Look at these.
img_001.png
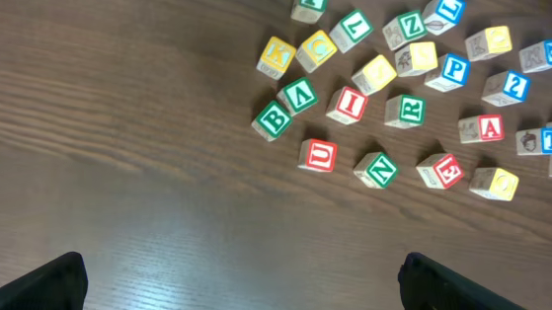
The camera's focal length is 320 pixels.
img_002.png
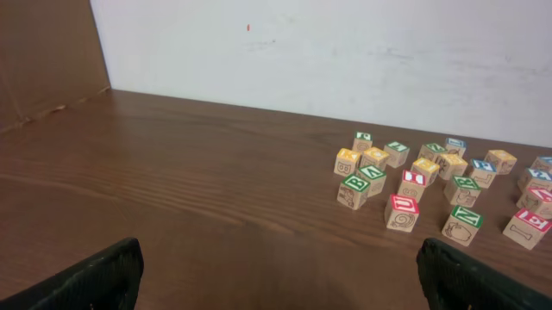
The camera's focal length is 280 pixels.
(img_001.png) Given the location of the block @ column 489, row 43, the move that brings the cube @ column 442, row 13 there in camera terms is 57 mm right, 33 mm down and 5 mm forward.
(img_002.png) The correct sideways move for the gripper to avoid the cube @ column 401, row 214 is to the left.
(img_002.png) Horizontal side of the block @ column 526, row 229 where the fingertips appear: left
